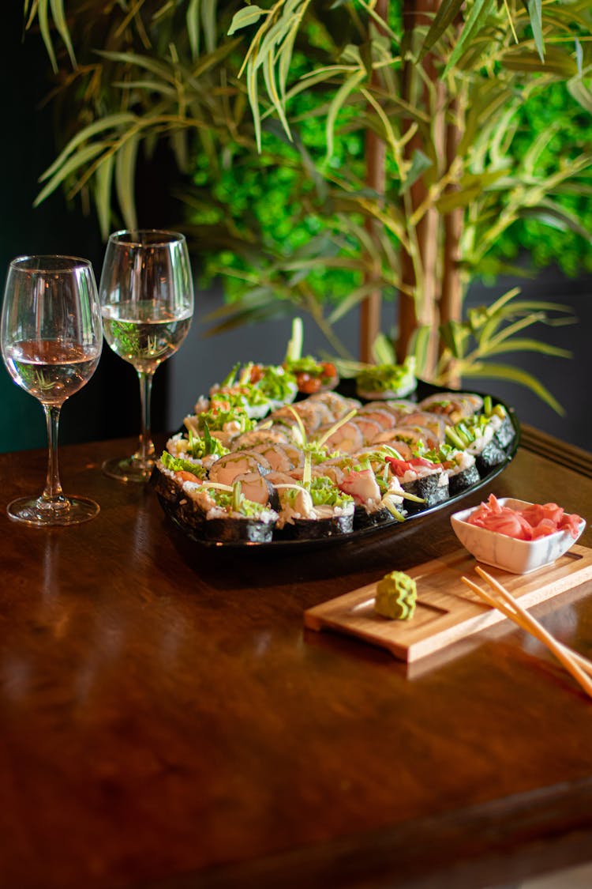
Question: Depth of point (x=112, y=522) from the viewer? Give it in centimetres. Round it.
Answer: About 127 centimetres

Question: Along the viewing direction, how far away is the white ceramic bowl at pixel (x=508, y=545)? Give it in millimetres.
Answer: About 1153 millimetres

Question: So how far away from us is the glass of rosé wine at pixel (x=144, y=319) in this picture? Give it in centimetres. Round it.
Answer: About 133 centimetres

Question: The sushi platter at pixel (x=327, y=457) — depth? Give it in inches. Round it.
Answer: About 50 inches

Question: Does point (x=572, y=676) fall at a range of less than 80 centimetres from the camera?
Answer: Nope

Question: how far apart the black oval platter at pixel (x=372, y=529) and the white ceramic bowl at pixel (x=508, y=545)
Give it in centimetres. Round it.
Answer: About 10 centimetres

